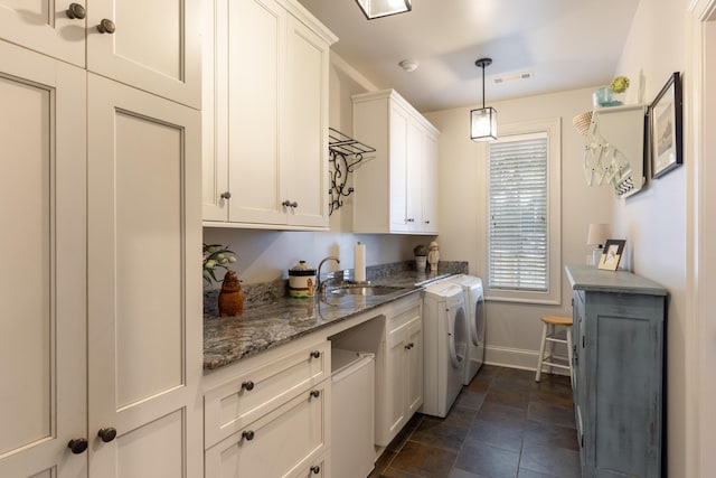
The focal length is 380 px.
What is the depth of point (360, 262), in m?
3.055
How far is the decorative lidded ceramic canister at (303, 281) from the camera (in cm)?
234.2
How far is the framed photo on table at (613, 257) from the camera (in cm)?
259.4
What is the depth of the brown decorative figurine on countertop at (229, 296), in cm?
174.8
